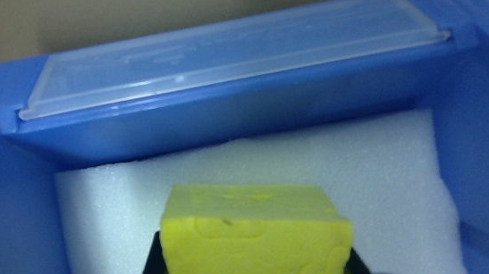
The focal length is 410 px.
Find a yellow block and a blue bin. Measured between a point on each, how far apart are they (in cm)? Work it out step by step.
Yellow block: at (255, 251), depth: about 12.7 cm
Blue bin: at (416, 45), depth: about 15.0 cm
Difference in the image plane: about 9.0 cm
Depth difference = 15.0 - 12.7 = 2.3 cm
Straight-line distance = sqrt(difference in the image plane^2 + depth difference^2) = sqrt(9.0^2 + 2.3^2) = 9.3 cm
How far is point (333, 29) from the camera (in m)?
0.159
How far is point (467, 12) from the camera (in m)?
0.151
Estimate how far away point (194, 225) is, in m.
0.127
